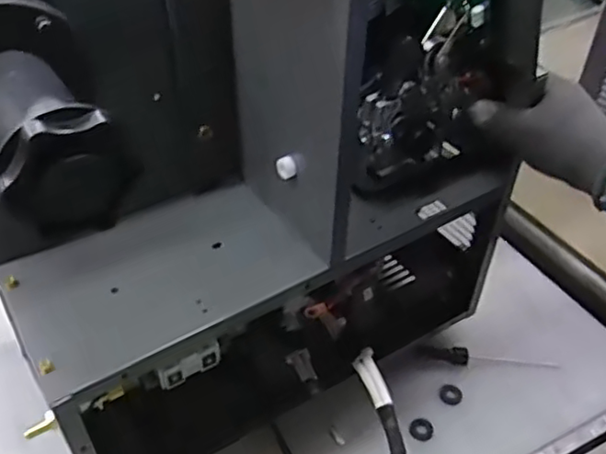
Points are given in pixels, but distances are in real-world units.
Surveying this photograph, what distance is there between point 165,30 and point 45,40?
10.7cm

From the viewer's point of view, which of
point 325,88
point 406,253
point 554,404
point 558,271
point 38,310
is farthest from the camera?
point 558,271

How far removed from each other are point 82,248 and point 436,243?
0.371m

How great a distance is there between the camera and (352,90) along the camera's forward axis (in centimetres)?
38.2

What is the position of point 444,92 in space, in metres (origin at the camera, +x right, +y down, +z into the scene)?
(0.112, -0.108, 0.515)

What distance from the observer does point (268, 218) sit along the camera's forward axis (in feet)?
1.657

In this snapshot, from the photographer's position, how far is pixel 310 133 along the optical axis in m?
0.432

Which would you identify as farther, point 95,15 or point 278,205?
point 278,205

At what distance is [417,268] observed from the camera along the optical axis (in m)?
0.717

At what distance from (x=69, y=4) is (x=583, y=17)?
1135mm

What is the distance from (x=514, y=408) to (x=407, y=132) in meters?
0.310

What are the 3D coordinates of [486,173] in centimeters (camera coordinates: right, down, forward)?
(16.2, -4.8, 57.5)

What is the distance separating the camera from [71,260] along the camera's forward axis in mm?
481

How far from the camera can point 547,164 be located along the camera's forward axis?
0.514m

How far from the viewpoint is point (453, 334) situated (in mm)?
678

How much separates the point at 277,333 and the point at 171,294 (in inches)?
7.05

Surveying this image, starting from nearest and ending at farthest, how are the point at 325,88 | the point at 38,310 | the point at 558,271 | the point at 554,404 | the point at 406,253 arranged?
the point at 325,88, the point at 38,310, the point at 554,404, the point at 406,253, the point at 558,271

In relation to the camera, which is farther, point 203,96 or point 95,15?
point 203,96

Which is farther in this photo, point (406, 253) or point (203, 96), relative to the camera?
point (406, 253)

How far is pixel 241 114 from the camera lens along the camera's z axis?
511 millimetres

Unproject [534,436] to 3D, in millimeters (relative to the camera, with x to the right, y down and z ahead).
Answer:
(220, 200, 624)

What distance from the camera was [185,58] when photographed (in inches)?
18.75

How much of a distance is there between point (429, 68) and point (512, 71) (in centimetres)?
6.5
